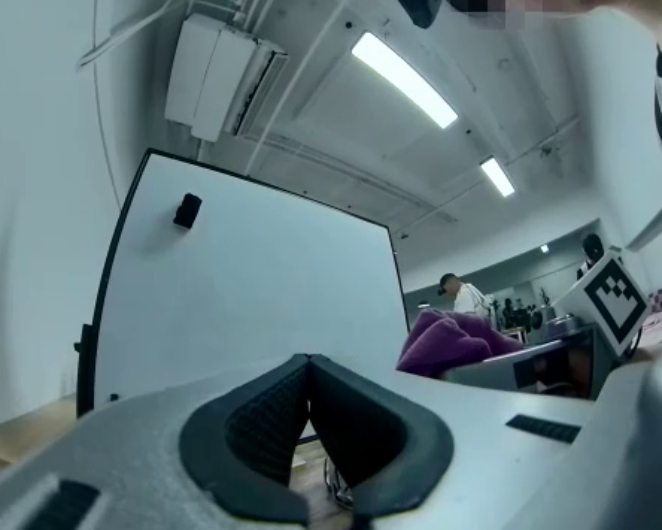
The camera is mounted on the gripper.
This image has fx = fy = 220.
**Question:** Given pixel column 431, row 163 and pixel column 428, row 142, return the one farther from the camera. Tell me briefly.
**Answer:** Pixel column 431, row 163.

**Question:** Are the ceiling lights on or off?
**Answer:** The ceiling lights are on.

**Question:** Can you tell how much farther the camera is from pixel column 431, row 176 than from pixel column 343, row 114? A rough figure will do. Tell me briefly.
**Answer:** Just about 4 ft.

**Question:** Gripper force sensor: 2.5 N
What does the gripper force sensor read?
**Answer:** The gripper force sensor reads 2.5 N.

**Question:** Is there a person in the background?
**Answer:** Yes, there is.

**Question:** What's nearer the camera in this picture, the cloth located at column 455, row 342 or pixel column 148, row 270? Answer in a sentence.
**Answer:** The cloth located at column 455, row 342 is in front.

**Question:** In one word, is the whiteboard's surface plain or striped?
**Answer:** Plain

